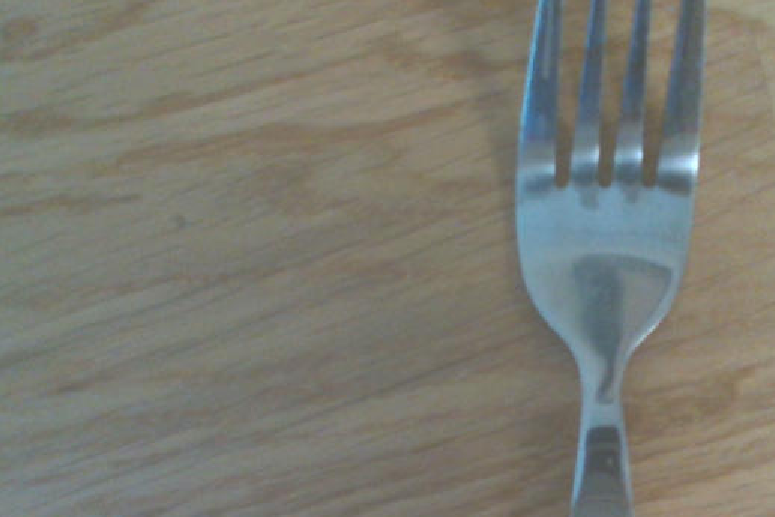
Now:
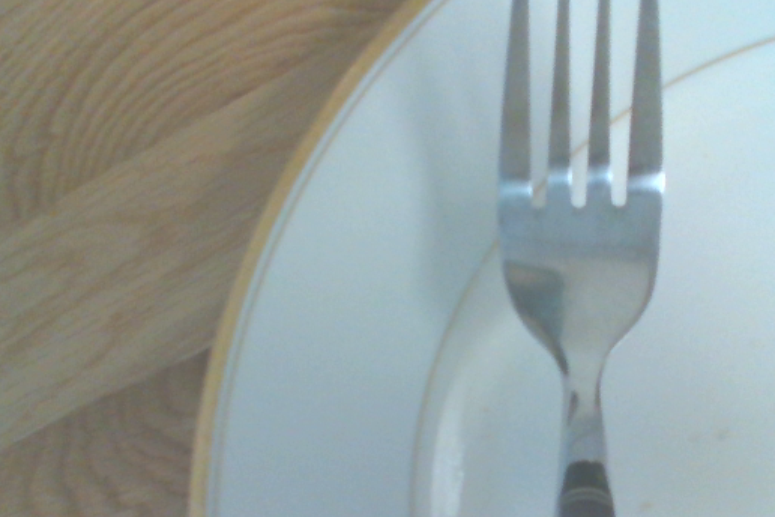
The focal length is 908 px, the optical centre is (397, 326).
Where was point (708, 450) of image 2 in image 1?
out of view
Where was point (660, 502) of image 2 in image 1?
out of view
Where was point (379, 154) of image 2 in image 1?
out of view
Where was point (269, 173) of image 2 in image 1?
out of view
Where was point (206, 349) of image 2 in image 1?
out of view
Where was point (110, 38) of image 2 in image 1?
out of view
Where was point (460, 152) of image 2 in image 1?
out of view
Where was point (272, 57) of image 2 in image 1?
out of view
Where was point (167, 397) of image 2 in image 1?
out of view
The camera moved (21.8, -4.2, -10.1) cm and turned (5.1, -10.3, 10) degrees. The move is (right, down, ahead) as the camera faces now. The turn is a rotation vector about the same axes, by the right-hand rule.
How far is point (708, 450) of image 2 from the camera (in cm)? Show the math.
Same point in image 1: out of view, so can't triangulate
Depth by eye ≈ 17.1 cm
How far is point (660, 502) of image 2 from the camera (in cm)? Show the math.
Same point in image 1: out of view, so can't triangulate
Depth by eye ≈ 17.2 cm
